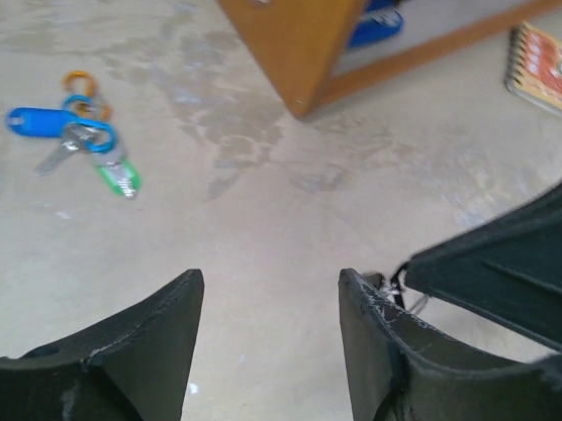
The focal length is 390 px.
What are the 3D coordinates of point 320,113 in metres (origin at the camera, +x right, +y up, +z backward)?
(0.038, 0.091, -0.369)

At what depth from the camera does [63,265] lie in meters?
0.281

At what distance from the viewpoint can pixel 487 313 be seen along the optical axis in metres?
0.172

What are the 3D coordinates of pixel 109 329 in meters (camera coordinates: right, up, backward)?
(-0.038, -0.027, -0.088)

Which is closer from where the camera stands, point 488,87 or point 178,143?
point 178,143

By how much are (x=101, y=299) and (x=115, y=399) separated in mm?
228

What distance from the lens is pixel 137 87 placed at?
341 mm

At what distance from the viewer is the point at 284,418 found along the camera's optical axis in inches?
10.79

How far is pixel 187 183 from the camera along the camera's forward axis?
0.320 metres

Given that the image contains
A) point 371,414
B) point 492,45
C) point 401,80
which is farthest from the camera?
point 492,45

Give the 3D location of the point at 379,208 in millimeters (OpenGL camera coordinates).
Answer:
(87, 2, -347)

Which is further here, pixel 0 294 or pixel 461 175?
pixel 461 175

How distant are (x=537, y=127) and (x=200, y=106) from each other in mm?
360

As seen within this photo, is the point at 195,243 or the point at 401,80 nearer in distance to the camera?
the point at 195,243

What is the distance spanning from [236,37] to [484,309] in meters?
0.325

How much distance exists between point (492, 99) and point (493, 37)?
0.301ft

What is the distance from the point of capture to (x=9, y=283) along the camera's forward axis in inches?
10.63

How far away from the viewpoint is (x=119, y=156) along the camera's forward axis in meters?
0.314

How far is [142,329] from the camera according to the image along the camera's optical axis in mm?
88

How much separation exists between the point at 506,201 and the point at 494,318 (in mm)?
251

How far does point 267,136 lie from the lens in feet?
1.146

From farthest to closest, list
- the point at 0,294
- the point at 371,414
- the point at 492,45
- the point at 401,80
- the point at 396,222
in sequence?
1. the point at 492,45
2. the point at 401,80
3. the point at 396,222
4. the point at 0,294
5. the point at 371,414

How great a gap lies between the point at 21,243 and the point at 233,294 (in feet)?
0.505
